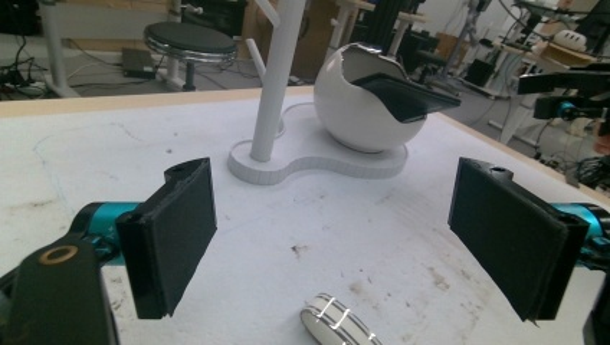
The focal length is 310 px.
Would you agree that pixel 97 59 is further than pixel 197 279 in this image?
Yes

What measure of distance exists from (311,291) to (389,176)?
19.4 cm

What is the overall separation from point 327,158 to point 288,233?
115 millimetres

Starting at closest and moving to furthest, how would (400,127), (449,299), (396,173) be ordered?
1. (449,299)
2. (400,127)
3. (396,173)

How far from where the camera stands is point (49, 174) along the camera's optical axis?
0.233m

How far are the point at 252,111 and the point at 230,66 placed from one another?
2307 millimetres

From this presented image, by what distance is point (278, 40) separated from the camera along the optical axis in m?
0.244

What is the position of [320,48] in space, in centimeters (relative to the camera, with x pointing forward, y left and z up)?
(260.4, -12.4, 104.1)

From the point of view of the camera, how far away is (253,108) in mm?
425

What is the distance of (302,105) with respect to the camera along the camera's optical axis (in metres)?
0.447

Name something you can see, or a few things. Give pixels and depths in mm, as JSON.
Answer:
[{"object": "bowl", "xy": [360, 117], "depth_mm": 321}]

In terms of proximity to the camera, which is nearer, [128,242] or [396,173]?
[128,242]

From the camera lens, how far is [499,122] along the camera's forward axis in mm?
2993

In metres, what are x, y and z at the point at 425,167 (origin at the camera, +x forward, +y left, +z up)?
(0.412, -0.158, 0.007)

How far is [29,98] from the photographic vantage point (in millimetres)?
1443

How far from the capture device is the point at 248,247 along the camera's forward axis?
0.224 meters

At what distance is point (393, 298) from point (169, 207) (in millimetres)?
192

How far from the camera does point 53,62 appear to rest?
1422 mm
